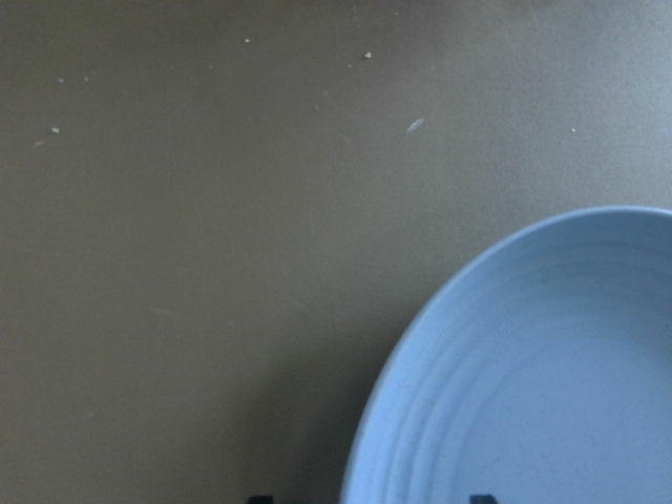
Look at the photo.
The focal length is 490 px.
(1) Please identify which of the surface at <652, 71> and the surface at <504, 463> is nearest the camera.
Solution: The surface at <504, 463>
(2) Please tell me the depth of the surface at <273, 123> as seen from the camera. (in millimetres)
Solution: Approx. 185 millimeters
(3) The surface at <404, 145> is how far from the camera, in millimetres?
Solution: Approx. 196 millimeters
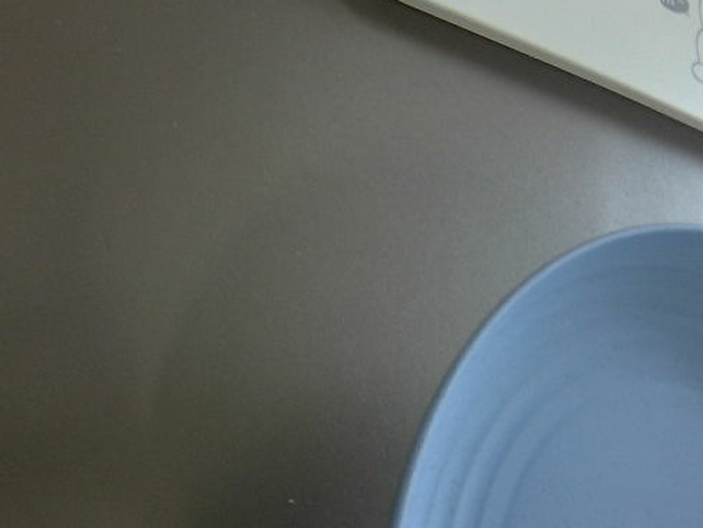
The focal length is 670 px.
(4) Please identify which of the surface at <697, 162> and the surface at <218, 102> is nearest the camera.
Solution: The surface at <218, 102>
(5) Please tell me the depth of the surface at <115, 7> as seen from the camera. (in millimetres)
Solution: Approx. 224 millimeters
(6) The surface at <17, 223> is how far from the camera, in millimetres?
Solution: Approx. 196 millimeters
